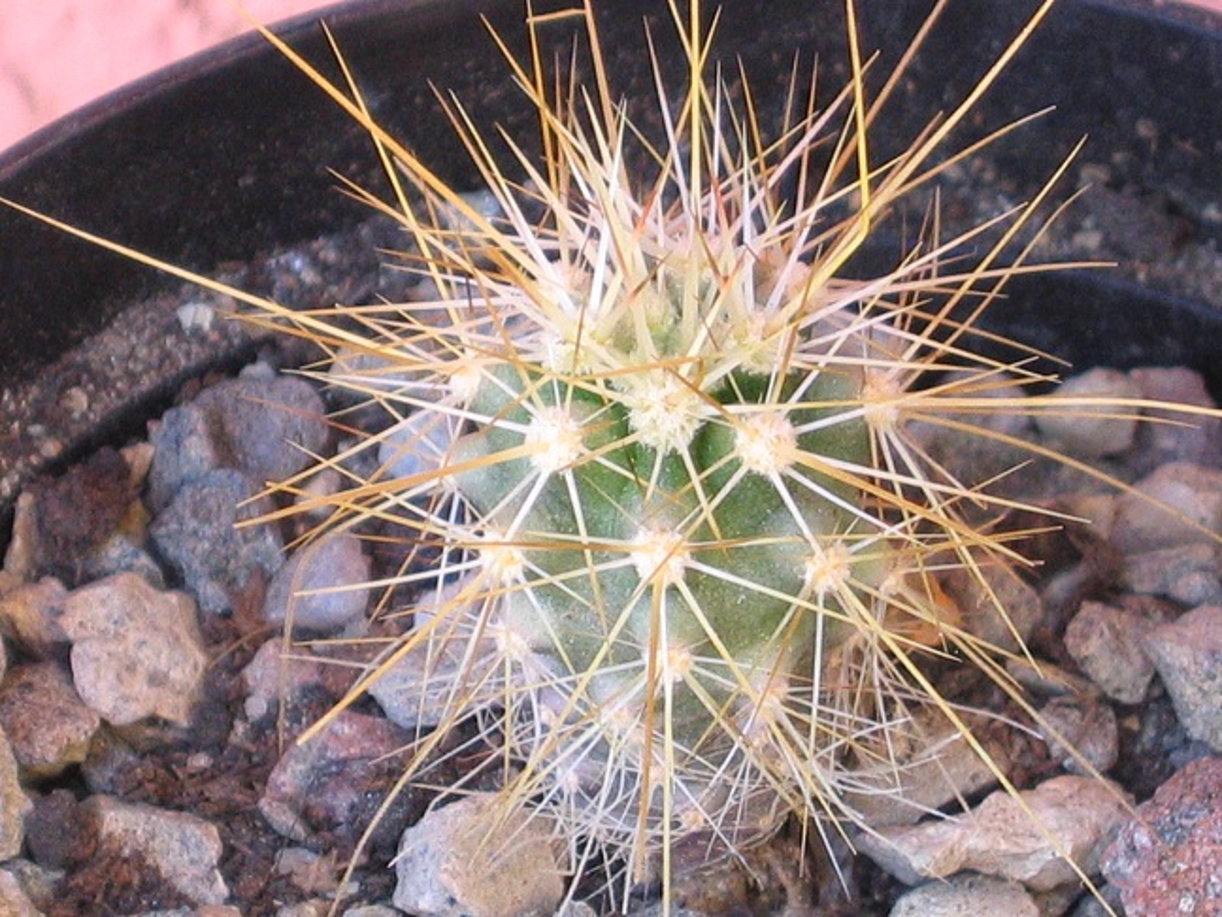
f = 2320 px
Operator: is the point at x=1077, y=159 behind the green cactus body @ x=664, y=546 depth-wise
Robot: Yes.
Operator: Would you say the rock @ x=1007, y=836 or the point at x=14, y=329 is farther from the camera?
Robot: The point at x=14, y=329.
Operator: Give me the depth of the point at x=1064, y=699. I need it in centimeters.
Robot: 17.8 centimeters.
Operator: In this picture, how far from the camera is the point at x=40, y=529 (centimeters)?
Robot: 18.6 centimeters.
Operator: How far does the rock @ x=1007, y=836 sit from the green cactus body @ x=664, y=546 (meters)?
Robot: 0.041 meters.
